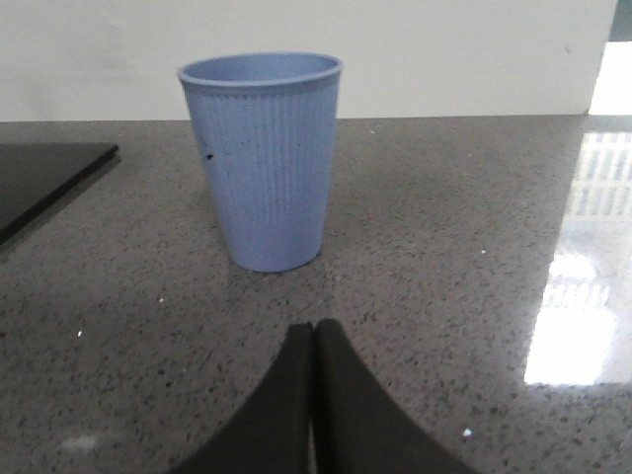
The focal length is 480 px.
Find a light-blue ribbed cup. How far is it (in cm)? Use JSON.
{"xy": [262, 108], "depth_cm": 21.4}
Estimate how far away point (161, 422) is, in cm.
18.7
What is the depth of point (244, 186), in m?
0.239
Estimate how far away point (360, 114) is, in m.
0.534
